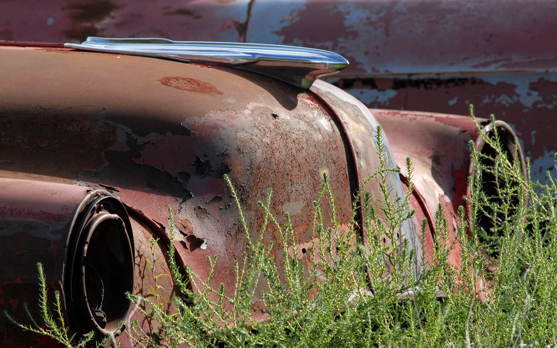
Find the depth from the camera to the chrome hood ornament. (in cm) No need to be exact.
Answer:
104 cm
